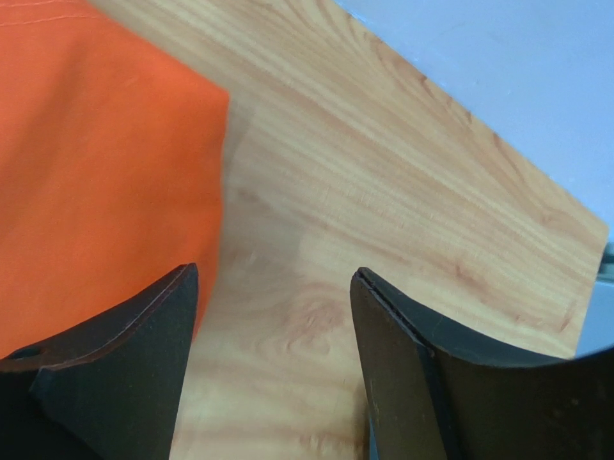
Measured at the fingertips, my distance to the orange fabric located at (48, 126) is 94mm.
